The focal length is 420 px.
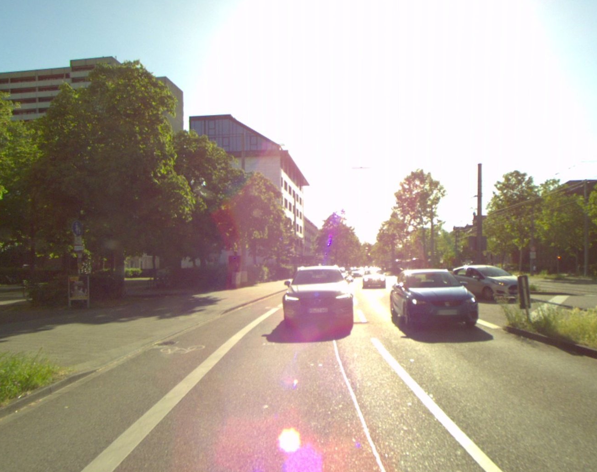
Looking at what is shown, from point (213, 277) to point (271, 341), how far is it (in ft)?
61.2

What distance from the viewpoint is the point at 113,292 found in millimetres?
20495

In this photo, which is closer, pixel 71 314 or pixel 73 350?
pixel 73 350

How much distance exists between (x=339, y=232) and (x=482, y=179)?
149ft

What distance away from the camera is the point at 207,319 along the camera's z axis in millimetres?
14308

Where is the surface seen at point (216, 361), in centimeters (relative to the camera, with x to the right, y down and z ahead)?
(-153, 239, 790)

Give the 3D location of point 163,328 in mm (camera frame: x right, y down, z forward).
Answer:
(-3938, 2749, 12431)

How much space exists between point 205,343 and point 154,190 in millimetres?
10182

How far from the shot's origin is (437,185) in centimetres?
4444

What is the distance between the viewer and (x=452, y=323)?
11075 mm

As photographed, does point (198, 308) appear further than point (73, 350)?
Yes

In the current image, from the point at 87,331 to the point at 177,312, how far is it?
4590 mm

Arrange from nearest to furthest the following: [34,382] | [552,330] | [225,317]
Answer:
[34,382], [552,330], [225,317]

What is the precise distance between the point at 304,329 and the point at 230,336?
2.05 m

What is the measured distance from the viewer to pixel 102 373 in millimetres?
7223

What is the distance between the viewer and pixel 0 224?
27551 mm

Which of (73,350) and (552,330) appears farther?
(73,350)

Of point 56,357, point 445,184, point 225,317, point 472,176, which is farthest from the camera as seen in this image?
point 445,184

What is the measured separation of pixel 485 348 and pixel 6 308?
1813cm

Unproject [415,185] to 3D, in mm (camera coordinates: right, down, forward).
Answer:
(12209, -5120, 43548)

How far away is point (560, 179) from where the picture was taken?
6020 centimetres

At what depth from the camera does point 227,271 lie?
29944 mm

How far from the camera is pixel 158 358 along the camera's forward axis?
8.46 metres
